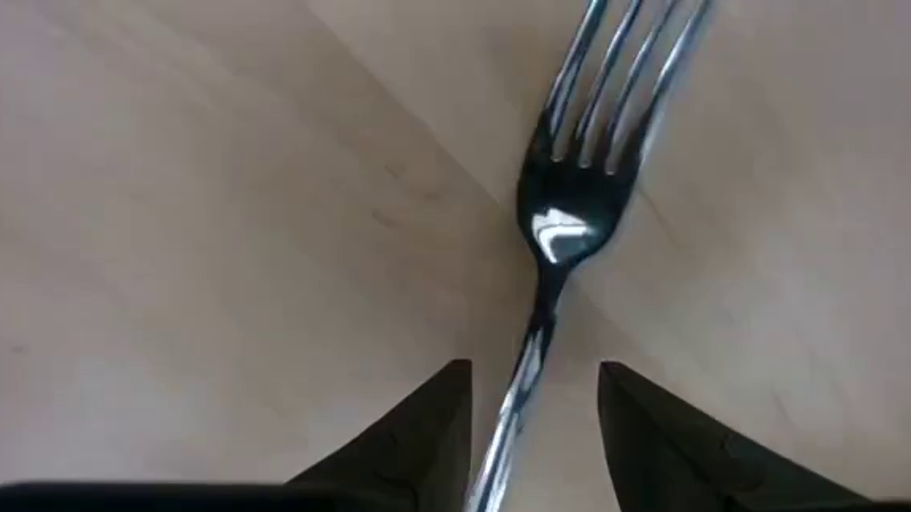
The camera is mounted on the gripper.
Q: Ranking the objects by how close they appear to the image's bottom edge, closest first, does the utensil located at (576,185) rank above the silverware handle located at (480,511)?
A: No.
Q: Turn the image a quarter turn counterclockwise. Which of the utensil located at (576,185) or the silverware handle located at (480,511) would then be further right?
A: The silverware handle.
